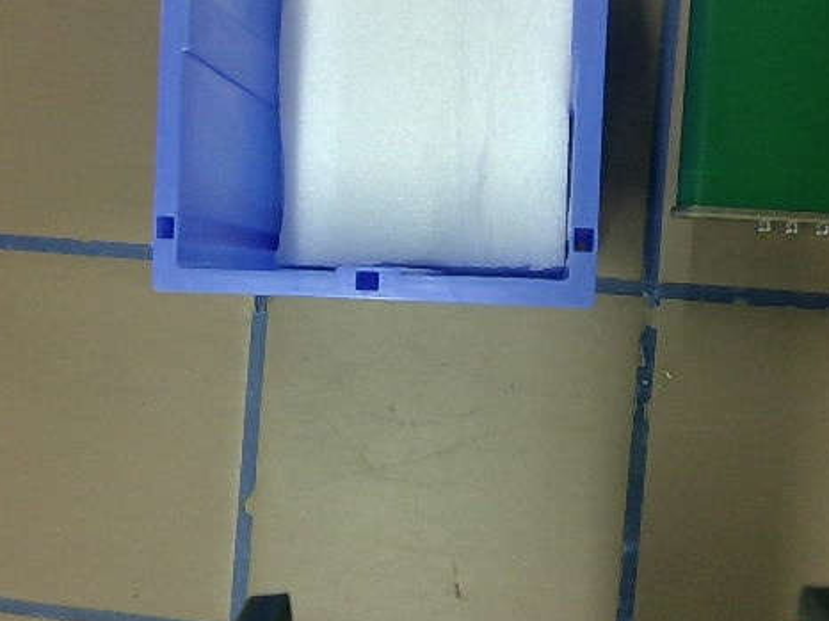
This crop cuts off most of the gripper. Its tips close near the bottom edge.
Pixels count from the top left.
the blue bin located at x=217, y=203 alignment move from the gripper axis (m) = 0.143 left and 0.084 up
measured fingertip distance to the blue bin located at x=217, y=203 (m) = 0.312
